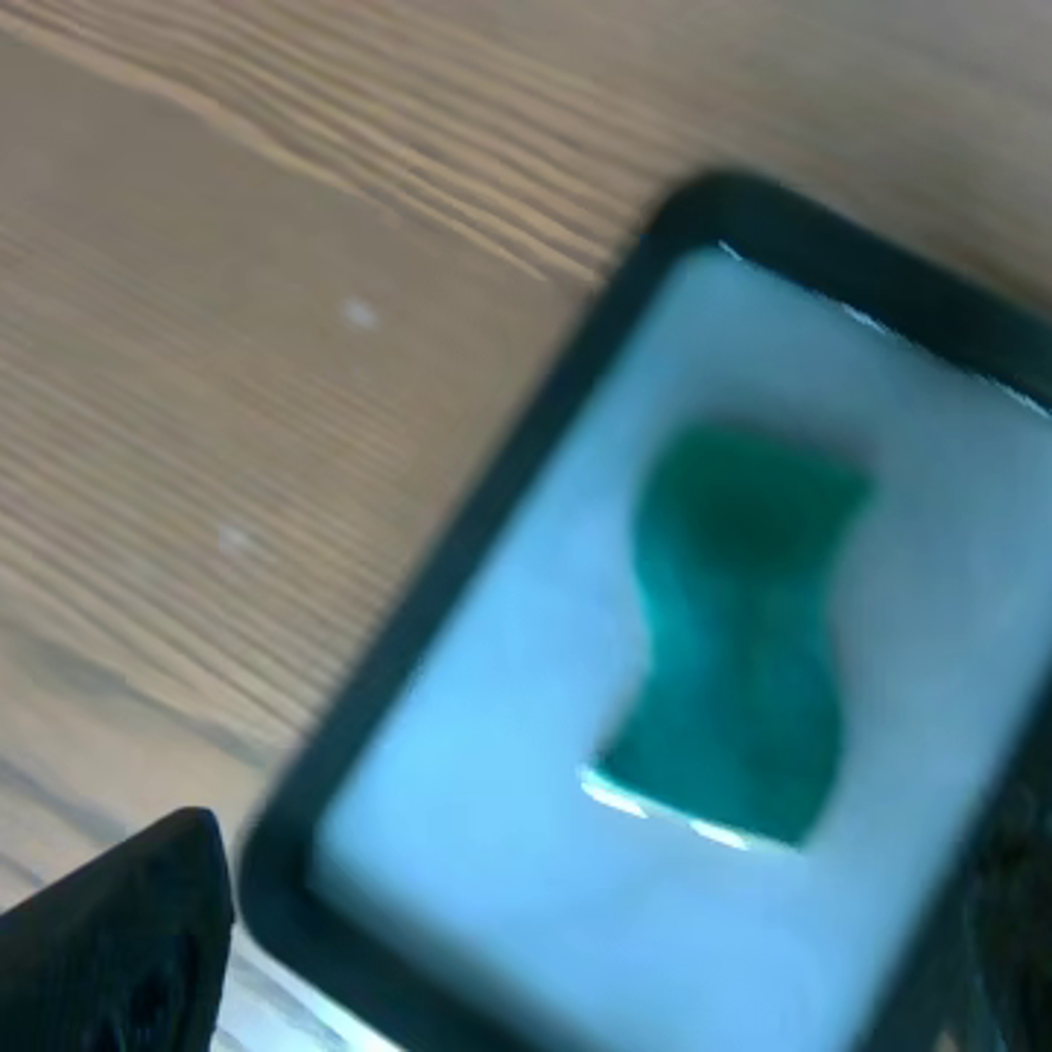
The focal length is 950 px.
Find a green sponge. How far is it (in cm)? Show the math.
Position in the image: (720, 755)
Endpoints: (707, 821), (771, 438)
Span in pixels = √((771 - 707)² + (821 - 438)²) = 388 px
Real span ≈ 11.2 cm
Depth = focal length × real span / span in pixels = 950 × 11.2 / 388 = 27.4 cm
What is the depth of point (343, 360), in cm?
33.4
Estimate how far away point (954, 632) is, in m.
0.297
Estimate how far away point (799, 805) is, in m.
0.263
